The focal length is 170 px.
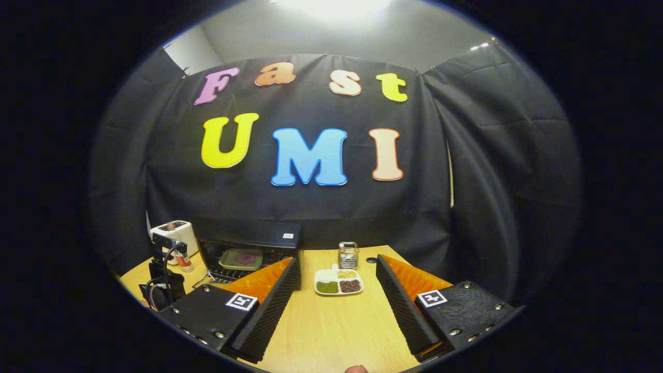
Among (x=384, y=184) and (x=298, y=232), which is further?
(x=384, y=184)

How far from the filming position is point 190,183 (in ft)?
2.13

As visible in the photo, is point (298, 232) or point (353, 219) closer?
point (298, 232)

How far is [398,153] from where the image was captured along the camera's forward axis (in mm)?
822

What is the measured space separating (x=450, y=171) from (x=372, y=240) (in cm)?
65.6

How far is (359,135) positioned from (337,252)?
0.66 m

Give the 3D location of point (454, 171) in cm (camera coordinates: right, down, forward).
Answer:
(70.2, -12.6, 76.5)

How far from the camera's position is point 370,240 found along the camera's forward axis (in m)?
0.81

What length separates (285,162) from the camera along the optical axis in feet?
2.41

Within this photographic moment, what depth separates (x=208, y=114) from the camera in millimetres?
647

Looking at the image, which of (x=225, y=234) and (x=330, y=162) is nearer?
(x=225, y=234)

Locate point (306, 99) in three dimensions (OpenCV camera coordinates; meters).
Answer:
(-0.138, -0.546, 0.747)

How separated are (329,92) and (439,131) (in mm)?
714

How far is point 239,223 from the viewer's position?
1.858 ft

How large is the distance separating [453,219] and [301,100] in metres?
1.14

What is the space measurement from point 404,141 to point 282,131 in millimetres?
649

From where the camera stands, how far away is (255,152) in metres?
0.71

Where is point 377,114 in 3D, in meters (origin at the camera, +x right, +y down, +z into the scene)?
(0.249, -0.482, 0.812)

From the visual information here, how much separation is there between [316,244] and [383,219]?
1.202 feet

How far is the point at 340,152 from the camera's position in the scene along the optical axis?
77.4cm

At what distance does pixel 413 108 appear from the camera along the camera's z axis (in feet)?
2.75
